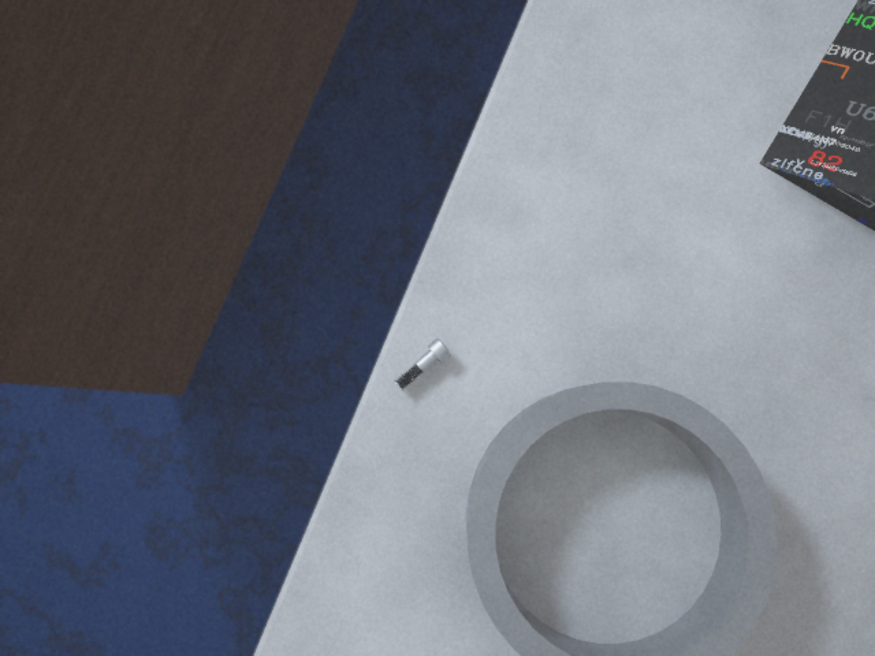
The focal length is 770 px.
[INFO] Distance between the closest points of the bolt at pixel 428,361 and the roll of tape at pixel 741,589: 2.9 cm
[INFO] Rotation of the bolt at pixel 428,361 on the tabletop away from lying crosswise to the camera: 41°
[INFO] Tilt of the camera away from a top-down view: 7°
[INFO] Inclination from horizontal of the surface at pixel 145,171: 90°
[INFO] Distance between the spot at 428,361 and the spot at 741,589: 11.8 cm
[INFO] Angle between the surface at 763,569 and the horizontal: 0°
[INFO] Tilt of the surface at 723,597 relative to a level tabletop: 90°
